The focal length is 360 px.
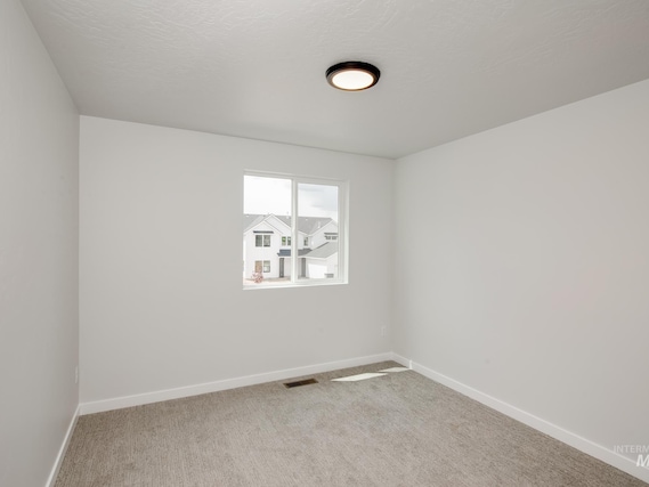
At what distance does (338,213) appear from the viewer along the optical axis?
14.4 ft

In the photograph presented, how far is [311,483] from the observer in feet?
7.37

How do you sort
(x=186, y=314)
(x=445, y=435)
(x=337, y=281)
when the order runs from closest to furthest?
(x=445, y=435) < (x=186, y=314) < (x=337, y=281)

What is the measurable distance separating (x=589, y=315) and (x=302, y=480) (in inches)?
89.7

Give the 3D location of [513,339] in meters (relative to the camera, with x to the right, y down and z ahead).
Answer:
(1.64, 0.83, 3.08)

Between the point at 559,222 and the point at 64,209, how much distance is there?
3.64 metres

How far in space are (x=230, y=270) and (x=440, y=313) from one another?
2.25m

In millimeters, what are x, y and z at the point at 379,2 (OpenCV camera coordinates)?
(243, -1064, 1588)

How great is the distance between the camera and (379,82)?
7.79 feet

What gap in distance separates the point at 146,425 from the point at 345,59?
10.1ft

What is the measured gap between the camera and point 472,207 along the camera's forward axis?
3487 mm

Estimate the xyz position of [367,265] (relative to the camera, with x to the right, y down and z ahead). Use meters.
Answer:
(0.54, 0.27, 4.45)

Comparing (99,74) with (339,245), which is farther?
(339,245)

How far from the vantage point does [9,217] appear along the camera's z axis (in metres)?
1.57

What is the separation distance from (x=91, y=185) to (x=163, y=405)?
203 cm

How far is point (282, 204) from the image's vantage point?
4.09m

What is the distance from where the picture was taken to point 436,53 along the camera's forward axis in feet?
6.56

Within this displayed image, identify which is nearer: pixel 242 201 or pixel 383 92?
pixel 383 92

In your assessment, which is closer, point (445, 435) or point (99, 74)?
point (99, 74)

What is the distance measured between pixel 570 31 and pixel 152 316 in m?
3.66

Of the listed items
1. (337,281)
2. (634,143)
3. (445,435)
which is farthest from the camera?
(337,281)

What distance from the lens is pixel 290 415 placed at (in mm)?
3090

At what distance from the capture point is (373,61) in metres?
2.09
